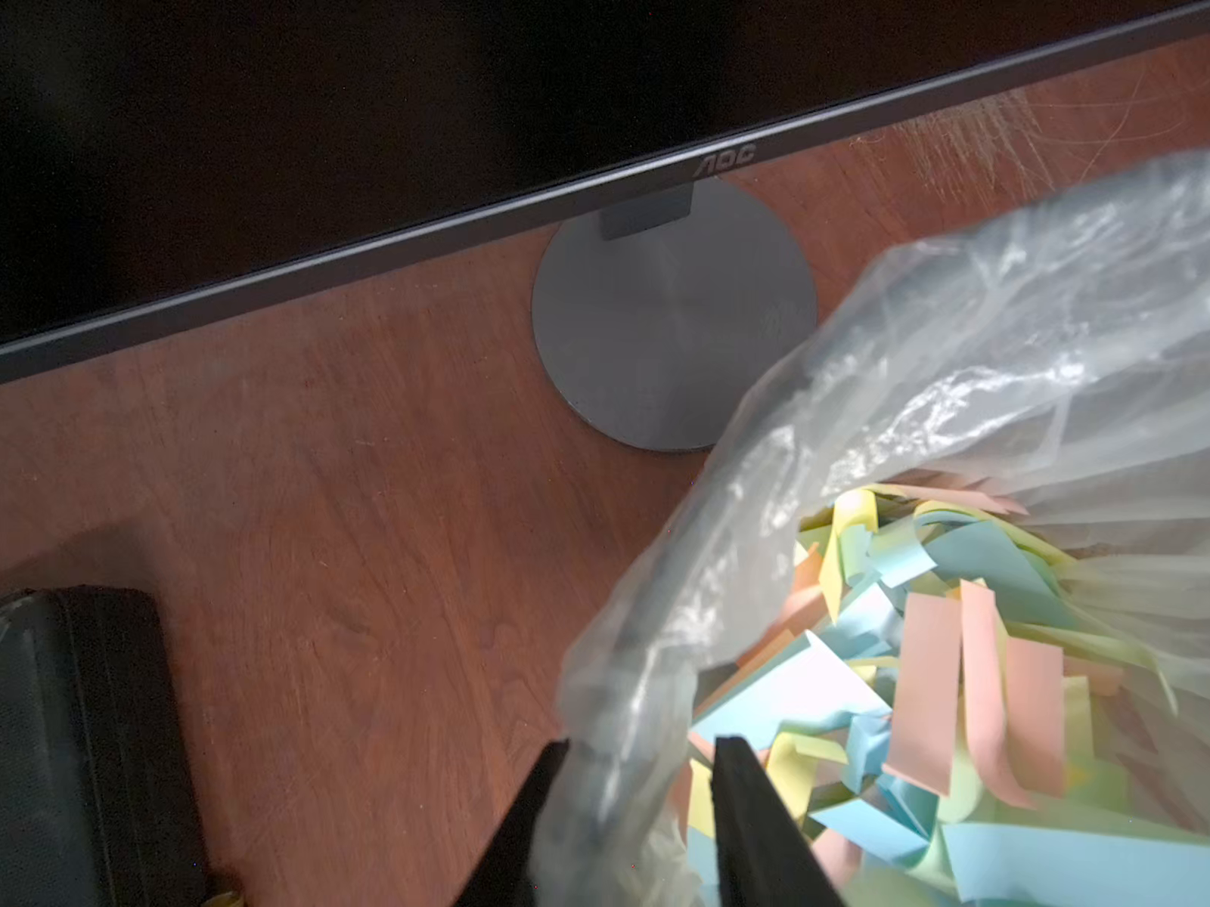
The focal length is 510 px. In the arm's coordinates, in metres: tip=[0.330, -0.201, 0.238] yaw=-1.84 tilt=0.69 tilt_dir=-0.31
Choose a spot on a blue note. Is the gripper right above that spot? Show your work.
Blue note: at (1057, 867)
Spot straight below the gripper: (653, 745)
Offset right in the picture ≈ 0.128 m
Offset up in the picture ≈ -0.054 m
Picture right, in the arm's axes = (cos(yaw), sin(yaw)) = (cos(-1.84), sin(-1.84)) = (-0.266, -0.964)
Picture up, in the arm's axes = (-sin(yaw), cos(yaw)) = (0.964, -0.266)
Move = offset right * picture right + offset up * picture up = 0.128 * (-0.266, -0.964) + (-0.054) * (0.964, -0.266) = (-0.086, -0.109) m
New position = tip + move = (0.330, -0.201) + (-0.086, -0.109) = (0.244, -0.310) m
Length of the move = sqrt((-0.086)^2 + (-0.109)^2) = 0.139 m
Lined up (within 0.02 m)? 0.139 >= 0.02, so no
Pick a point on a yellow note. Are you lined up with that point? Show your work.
Yellow note: at (795, 753)
Spot straight below the gripper: (653, 745)
Offset right in the picture ≈ 0.054 m
Offset up in the picture ≈ -0.029 m
Picture right, in the arm's axes = (cos(yaw), sin(yaw)) = (cos(-1.84), sin(-1.84)) = (-0.266, -0.964)
Picture up, in the arm's axes = (-sin(yaw), cos(yaw)) = (0.964, -0.266)
Move = offset right * picture right + offset up * picture up = 0.054 * (-0.266, -0.964) + (-0.029) * (0.964, -0.266) = (-0.042, -0.044) m
New position = tip + move = (0.330, -0.201) + (-0.042, -0.044) = (0.288, -0.245) m
Length of the move = sqrt((-0.042)^2 + (-0.044)^2) = 0.061 m
Lined up (within 0.02 m)? 0.061 >= 0.02, so no
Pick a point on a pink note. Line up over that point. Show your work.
Pink note: at (926, 694)
Spot straight below the gripper: (653, 745)
Offset right in the picture ≈ 0.093 m
Offset up in the picture ≈ -0.007 m, ignoring height (the point only appears above the landing spot because of the viewpoint)
Picture right, in the arm's axes = (cos(yaw), sin(yaw)) = (cos(-1.84), sin(-1.84)) = (-0.266, -0.964)
Picture up, in the arm's axes = (-sin(yaw), cos(yaw)) = (0.964, -0.266)
Move = offset right * picture right + offset up * picture up = 0.093 * (-0.266, -0.964) + (-0.007) * (0.964, -0.266) = (-0.031, -0.088) m
New position = tip + move = (0.330, -0.201) + (-0.031, -0.088) = (0.299, -0.289) m
Length of the move = sqrt((-0.031)^2 + (-0.088)^2) = 0.093 m
Lined up before moving (within 0.02 m)? 0.093 >= 0.02, so no
